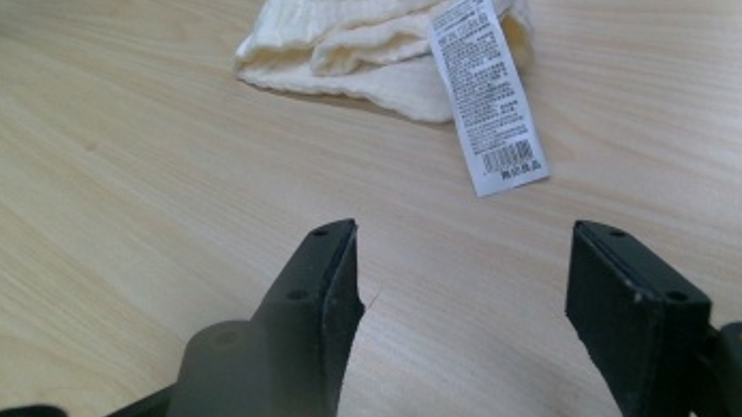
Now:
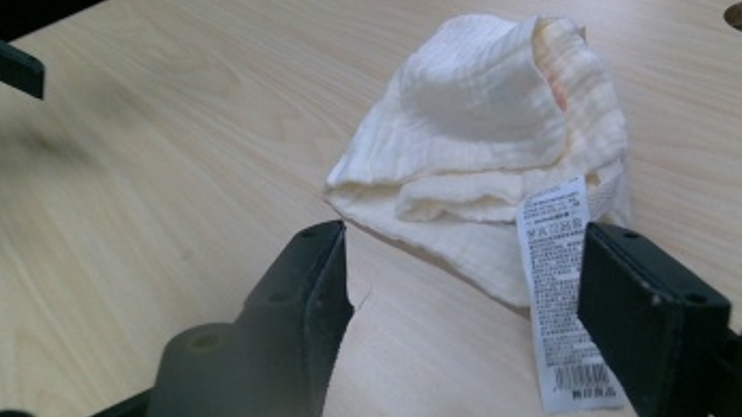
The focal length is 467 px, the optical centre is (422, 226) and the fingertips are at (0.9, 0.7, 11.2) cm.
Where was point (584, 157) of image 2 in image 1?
out of view
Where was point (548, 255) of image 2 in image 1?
[461, 55]
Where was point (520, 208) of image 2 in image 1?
[430, 27]
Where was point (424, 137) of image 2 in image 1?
[331, 5]
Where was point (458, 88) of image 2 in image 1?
out of view
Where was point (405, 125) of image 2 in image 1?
out of view
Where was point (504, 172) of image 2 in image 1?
[412, 14]
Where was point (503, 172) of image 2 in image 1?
[411, 14]
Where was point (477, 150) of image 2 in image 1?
[384, 0]
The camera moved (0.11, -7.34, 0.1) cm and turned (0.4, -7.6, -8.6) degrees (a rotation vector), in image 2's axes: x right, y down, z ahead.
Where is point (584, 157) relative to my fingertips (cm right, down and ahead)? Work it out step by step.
Match in image 1: out of view, so can't triangulate
Estimated depth ≈ 19.8 cm
Right of the camera = (x - centre x) · depth / focal length = (584 - 422) · 19.8 / 467 = 6.9 cm
Down from the camera = (y - centre y) · depth / focal length = (157 - 226) · 19.8 / 467 = -2.9 cm
Offset = (right, down, depth) - fingertips = (6.9, -2.9, 19.8) - (0.9, 0.7, 11.2) = (6.0, -3.6, 8.6) cm
Would the fingertips close on that exact spot? no
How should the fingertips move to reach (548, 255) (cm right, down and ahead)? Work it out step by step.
Match in image 1: (461, 55)
Lens distortion: small
Corrected for the turn = (461, 55) rotated by (-0.4, 7.6, 8.6) degrees = (550, 67)
Parallax in y = 67 - 255 = -188 px
Pixels from centre = 67 - 226 = -159 px
Depth = (focal length · move down - pixels from centre · move ahead) / parallax = (467 · (-7.34) - (-159) · 0.1) / (-188) = (-3427.78 - (-15.9)) / (-188) = -3411.88 / (-188) = 18.1 cm
Right of the camera = (x - centre x) · depth / focal length = (548 - 422) · 18.1 / 467 = 4.9 cm
Down from the camera = (y - centre y) · depth / focal length = (255 - 226) · 18.1 / 467 = 1.1 cm
Offset = (right, down, depth) - fingertips = (4.9, 1.1, 18.1) - (0.9, 0.7, 11.2) = (4.0, 0.4, 6.9) cm
Would the fingertips close on that exact spot? no
